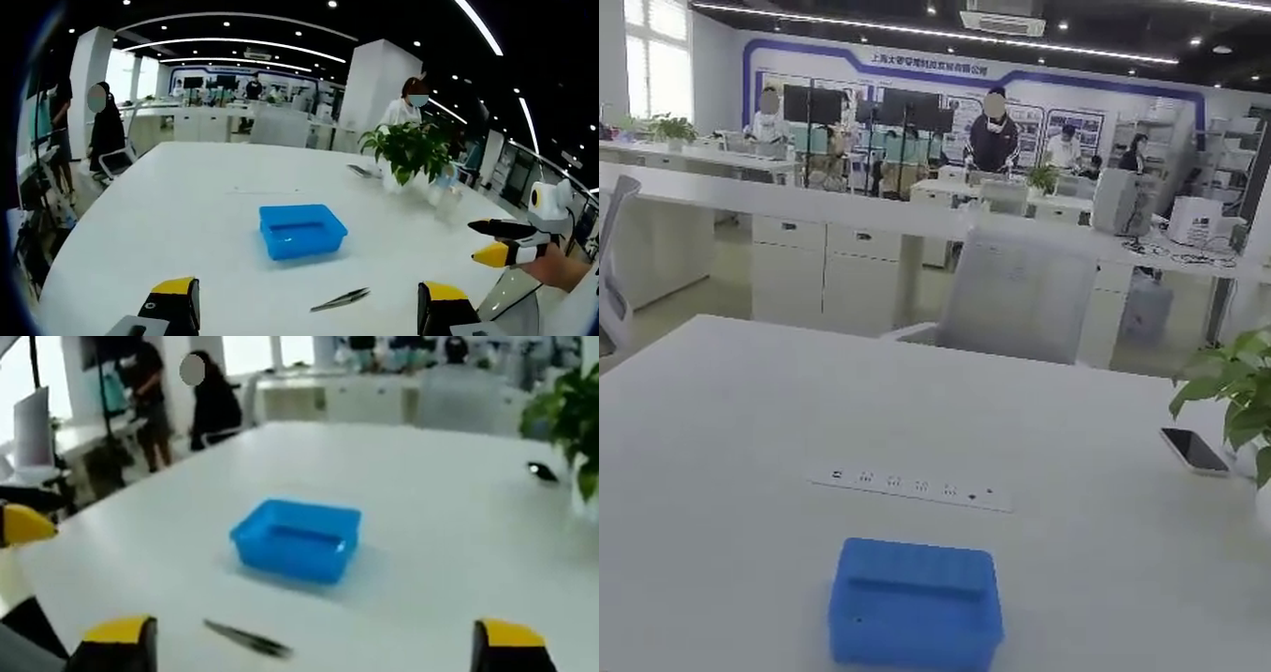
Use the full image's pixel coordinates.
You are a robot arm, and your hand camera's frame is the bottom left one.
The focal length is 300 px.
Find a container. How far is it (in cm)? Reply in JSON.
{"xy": [295, 537], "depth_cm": 49.3}
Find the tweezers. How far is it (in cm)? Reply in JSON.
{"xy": [249, 640], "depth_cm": 30.5}
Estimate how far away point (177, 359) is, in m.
3.607
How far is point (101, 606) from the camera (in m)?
0.338
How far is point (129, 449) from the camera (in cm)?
215.8
